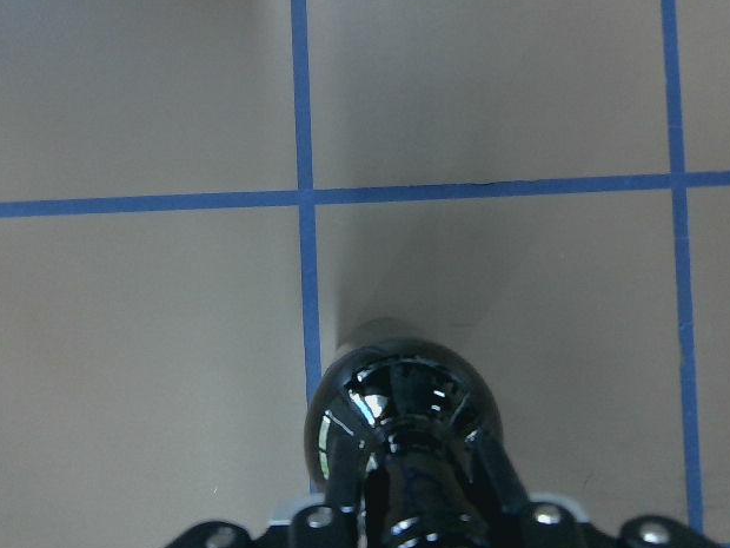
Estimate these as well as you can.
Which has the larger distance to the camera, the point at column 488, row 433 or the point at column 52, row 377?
point at column 52, row 377

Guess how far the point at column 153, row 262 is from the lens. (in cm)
34.8

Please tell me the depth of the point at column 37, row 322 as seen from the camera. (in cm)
34.8

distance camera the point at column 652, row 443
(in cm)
34.7

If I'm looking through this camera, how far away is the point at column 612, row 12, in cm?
34.8

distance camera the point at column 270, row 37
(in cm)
34.8

